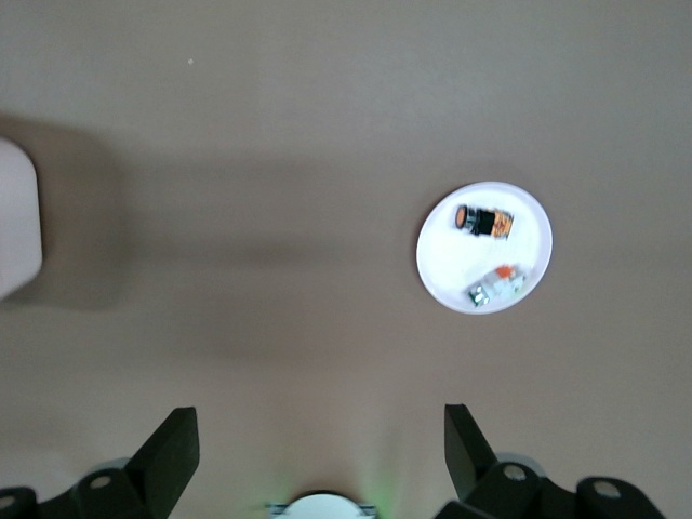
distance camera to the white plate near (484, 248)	22.9 inches
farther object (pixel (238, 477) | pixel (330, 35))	pixel (238, 477)
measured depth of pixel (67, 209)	22.1 inches
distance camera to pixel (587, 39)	19.9 inches
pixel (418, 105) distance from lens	20.8 inches
